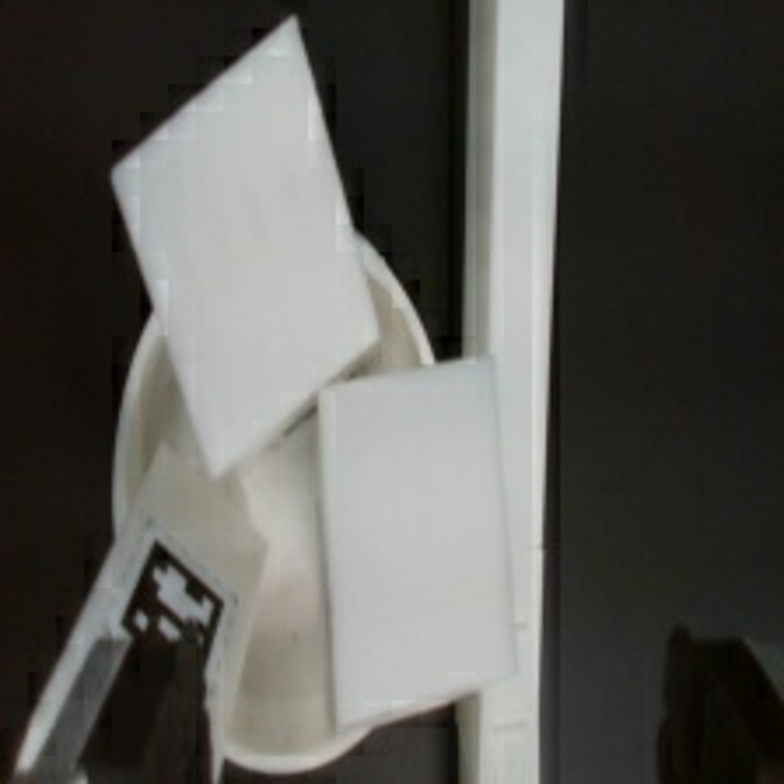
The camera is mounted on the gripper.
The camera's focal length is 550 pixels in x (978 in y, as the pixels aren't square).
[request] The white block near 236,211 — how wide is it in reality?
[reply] 3.6 centimeters
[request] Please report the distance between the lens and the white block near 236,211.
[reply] 9.6 centimeters
